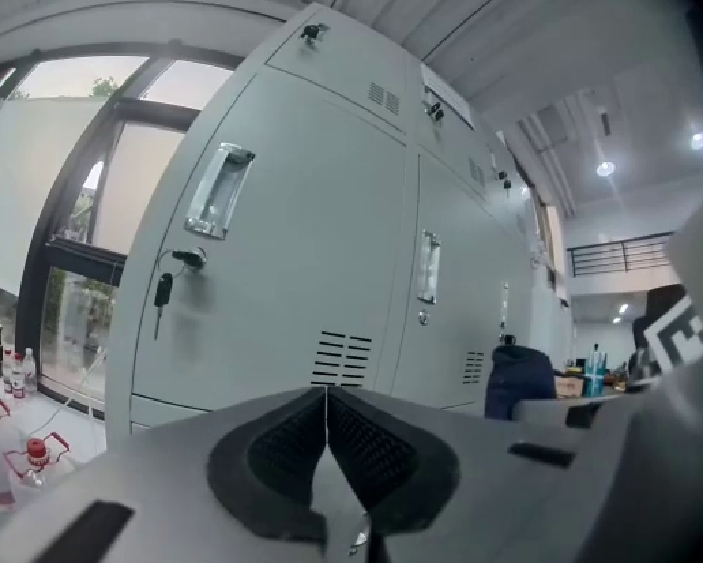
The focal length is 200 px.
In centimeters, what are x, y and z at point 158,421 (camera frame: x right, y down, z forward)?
(-17.8, 13.7, 12.1)

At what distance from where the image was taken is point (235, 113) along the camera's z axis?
182 millimetres

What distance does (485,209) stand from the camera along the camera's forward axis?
42.6cm

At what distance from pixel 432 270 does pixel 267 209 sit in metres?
0.247

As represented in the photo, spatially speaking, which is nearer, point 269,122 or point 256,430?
point 256,430

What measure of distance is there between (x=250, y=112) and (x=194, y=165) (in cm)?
10.3

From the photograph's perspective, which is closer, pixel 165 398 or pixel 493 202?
pixel 165 398

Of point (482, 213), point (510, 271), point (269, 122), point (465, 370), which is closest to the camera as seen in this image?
point (269, 122)

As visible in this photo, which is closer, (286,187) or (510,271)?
(286,187)

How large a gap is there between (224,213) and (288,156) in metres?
0.104

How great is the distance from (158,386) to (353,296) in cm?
22.4

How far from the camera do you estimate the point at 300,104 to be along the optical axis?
8.93 inches

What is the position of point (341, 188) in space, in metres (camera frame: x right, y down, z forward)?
(-0.011, -0.116, 0.244)

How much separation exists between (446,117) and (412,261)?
0.419 metres

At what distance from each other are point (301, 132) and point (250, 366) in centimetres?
28.1

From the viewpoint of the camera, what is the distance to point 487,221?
421 mm

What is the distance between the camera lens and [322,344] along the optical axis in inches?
8.45

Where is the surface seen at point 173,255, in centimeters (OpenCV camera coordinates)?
(-14.0, -2.1, 12.7)

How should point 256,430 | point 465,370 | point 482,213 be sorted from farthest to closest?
point 482,213, point 465,370, point 256,430

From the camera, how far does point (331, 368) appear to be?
0.218 meters

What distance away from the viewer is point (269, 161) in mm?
200

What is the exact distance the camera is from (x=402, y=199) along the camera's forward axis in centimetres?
29.6

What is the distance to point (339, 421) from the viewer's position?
91mm
